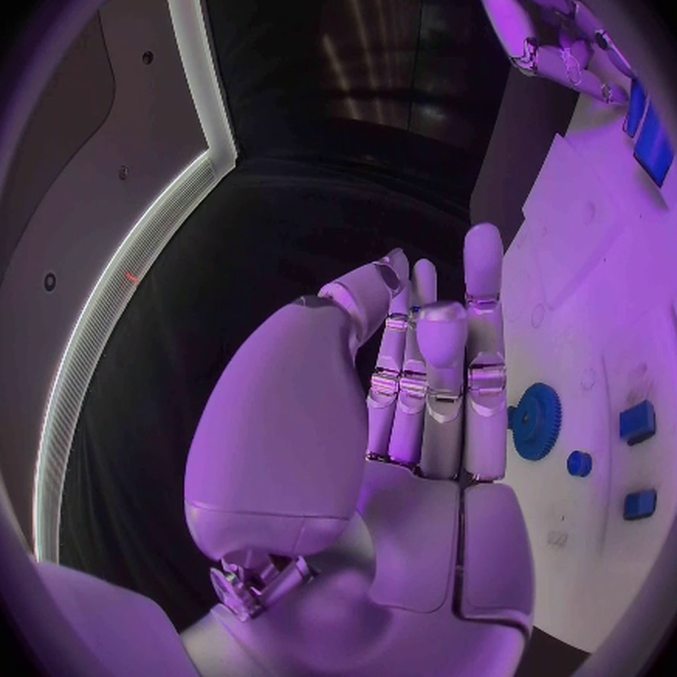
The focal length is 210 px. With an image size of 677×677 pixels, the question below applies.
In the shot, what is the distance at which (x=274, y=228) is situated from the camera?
95.8 centimetres

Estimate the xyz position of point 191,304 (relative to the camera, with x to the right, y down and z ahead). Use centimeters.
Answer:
(-69.9, -12.8, 86.4)

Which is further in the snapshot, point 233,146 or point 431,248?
point 233,146

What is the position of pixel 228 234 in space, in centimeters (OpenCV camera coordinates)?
(-59.1, -44.3, 99.9)

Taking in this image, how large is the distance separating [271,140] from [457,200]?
1232 millimetres

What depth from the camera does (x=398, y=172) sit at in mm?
1041

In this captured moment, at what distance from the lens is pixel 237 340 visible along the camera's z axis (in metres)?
0.76

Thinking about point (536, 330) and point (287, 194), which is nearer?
point (536, 330)

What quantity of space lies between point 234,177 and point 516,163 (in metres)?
1.60

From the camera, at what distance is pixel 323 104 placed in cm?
89.4

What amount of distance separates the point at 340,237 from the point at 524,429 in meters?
0.87

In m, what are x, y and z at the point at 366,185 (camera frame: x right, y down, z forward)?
(0.144, -0.655, 1.011)

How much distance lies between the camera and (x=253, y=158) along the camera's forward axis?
4.257 feet

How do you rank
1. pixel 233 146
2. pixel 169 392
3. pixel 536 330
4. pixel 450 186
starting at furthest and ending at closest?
pixel 233 146, pixel 450 186, pixel 169 392, pixel 536 330

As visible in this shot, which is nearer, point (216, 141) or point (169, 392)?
point (169, 392)

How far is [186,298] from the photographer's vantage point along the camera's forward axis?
88.2 cm

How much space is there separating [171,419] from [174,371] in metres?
0.17

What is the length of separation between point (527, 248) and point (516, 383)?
15.4 centimetres

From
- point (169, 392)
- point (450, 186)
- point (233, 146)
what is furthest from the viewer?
point (233, 146)

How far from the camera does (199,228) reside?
1.07m

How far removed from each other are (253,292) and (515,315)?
0.86 meters

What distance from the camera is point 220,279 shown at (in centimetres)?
89.1

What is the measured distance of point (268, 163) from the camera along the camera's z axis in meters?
1.22
